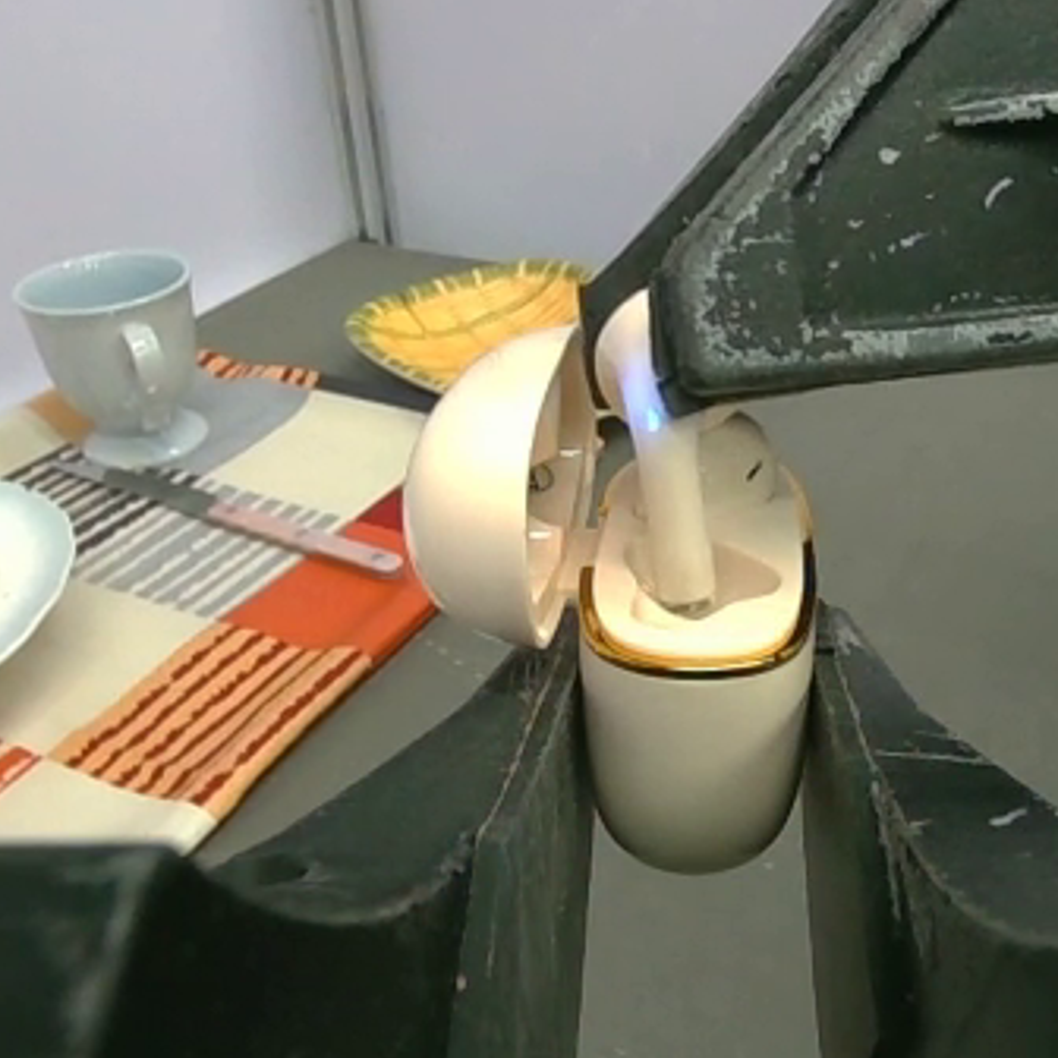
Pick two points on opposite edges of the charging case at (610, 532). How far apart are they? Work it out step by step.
Actual span ~ 5.0 cm
Endpoints: (480, 360), (799, 782)
Span in pixels = sqrt((799 - 480)**2 + (782 - 360)**2) = 529 px
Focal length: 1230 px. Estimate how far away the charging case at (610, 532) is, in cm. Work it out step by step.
Distance from the camera = focal length * actual span / span in pixels = 1230 * 5.0 / 529 = 11.6 cm
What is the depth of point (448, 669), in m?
0.51
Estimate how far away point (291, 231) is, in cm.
94.7
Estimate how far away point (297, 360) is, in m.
0.78
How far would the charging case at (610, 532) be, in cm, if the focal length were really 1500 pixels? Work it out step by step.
Distance from the camera = focal length * actual span / span in pixels = 1500 * 5.0 / 529 = 14.2 cm
